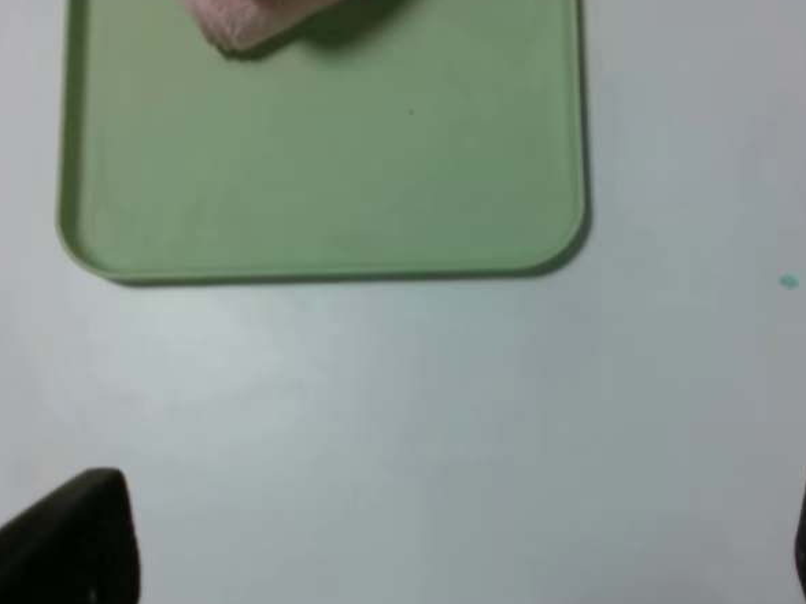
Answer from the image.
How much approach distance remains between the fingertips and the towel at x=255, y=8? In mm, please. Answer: 340mm
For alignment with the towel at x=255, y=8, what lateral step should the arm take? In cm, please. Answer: 8.9cm to the left
